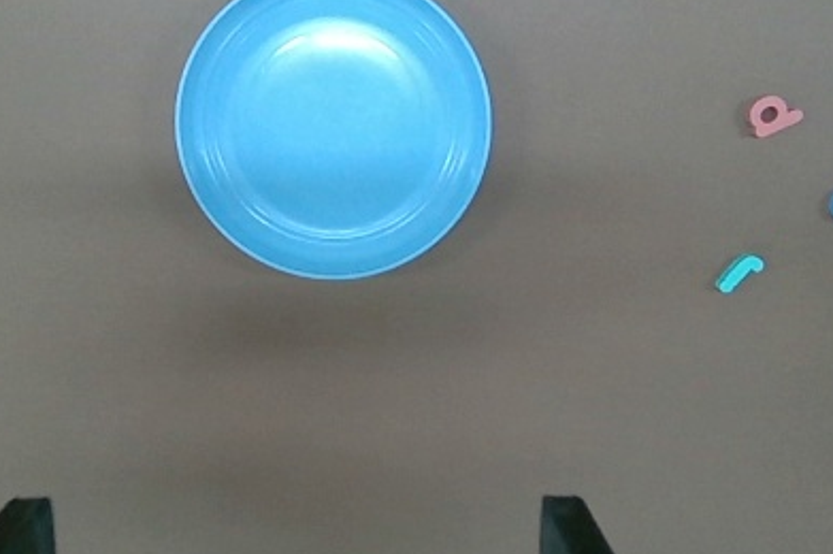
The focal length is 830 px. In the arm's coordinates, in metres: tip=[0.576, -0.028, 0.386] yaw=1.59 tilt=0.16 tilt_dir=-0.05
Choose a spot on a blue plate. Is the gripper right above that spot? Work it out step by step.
Blue plate: at (331, 122)
Going straight down, the gripper lands at: (341, 154)
Gap right in the image: about -0.006 m
Gap up in the image: about 0.021 m
Image right, in the arm's axes = (cos(yaw), sin(yaw)) = (cos(1.59), sin(1.59)) = (-0.019, 1.000)
Image up, in the arm's axes = (-sin(yaw), cos(yaw)) = (-1.000, -0.019)
Move = gap right * image right + gap up * image up = -0.006 * (-0.019, 1.000) + 0.021 * (-1.000, -0.019) = (-0.021, -0.006) m
Target = tip + move = (0.576, -0.028) + (-0.021, -0.006) = (0.555, -0.034) m
Distance to move = sqrt((-0.021)^2 + (-0.006)^2) = 0.022 m
Lined up (within 0.02 m)? 0.022 >= 0.02, so no
